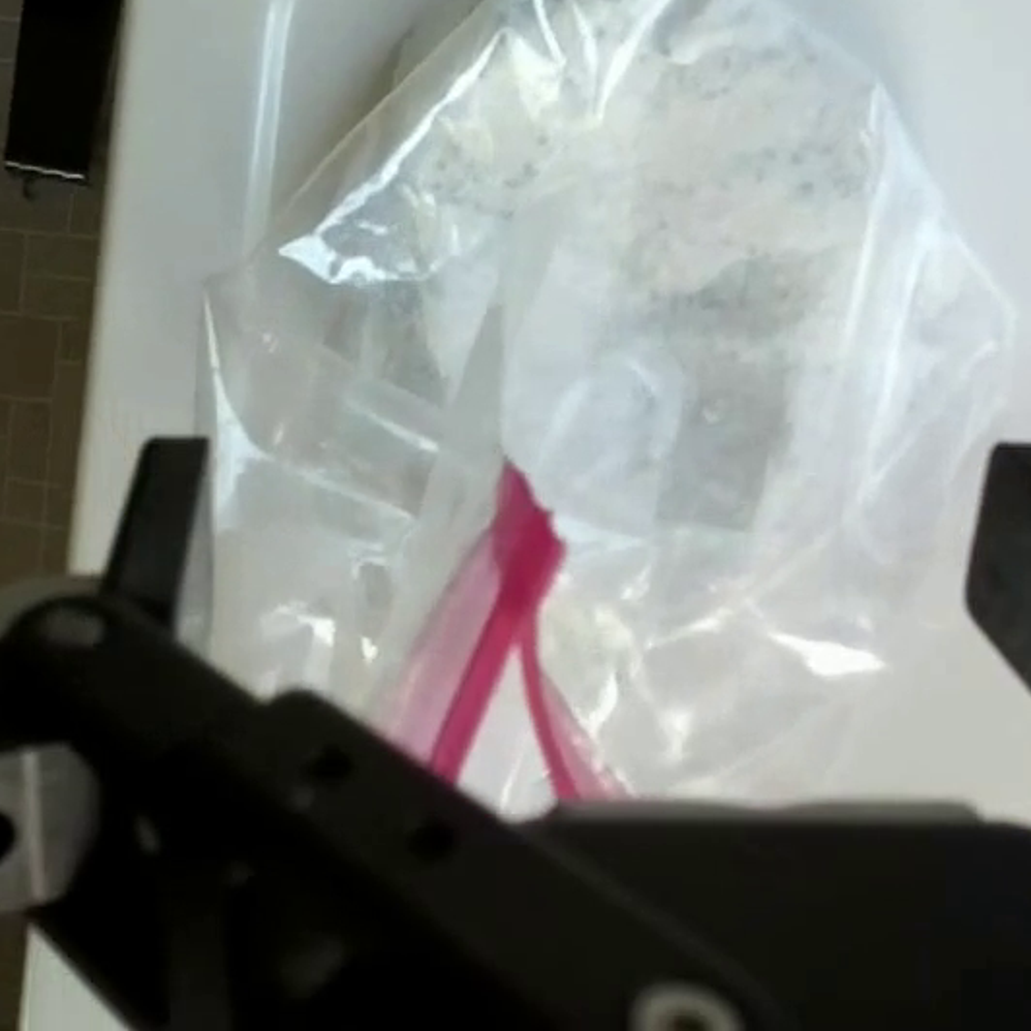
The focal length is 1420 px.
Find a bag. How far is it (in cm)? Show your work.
Location: (719, 157)
Edge pixels: (310, 176), (879, 644)
Apparent size = sqrt((879 - 310)^2 + (644 - 176)^2) = 737 px
Physical size: about 17.1 cm
Distance from the camera = focal length * physical size / apparent size = 1420 * 17.1 / 737 = 32.9 cm
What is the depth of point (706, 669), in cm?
33.3
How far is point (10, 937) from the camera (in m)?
1.284
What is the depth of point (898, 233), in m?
0.323
